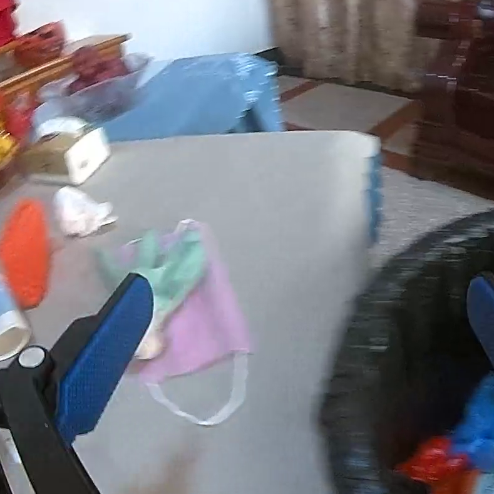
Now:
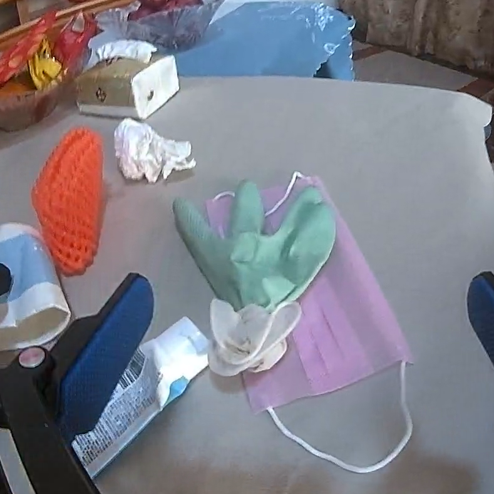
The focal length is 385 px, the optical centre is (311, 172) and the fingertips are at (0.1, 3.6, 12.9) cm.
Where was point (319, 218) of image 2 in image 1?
[193, 253]
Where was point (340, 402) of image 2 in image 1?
[197, 378]
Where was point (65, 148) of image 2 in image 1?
[18, 214]
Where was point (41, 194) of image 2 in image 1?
[3, 249]
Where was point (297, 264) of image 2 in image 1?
[175, 287]
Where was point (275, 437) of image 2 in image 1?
[153, 402]
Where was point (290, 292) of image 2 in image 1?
[169, 306]
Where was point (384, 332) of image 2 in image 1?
[231, 330]
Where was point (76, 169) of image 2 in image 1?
[27, 230]
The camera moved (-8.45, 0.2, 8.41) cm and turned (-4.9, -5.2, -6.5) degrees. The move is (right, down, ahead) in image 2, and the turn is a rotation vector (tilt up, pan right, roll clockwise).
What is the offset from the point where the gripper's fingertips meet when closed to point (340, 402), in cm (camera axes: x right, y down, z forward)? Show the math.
Same point in image 1: (197, 378)
Lens distortion: too large to triangulate
Depth by eye ≈ 16.2 cm
Right of the camera ≈ 1.4 cm
Down from the camera ≈ 11.2 cm
From the fingertips = (right, down, depth) − fingertips = (1.4, 11.2, 16.2) − (0.1, 3.6, 12.9) = (1.3, 7.6, 3.3) cm
Between the fingers? no
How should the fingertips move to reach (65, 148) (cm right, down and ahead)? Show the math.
Same point in image 1: (18, 214)
Lens distortion: too large to triangulate
Depth by eye ≈ 24.0 cm
Right of the camera ≈ -18.1 cm
Down from the camera ≈ -1.7 cm
From the fingertips = (right, down, depth) − fingertips = (-18.1, -1.7, 24.0) − (0.1, 3.6, 12.9) = (-18.2, -5.3, 11.1) cm
Between the fingers? no
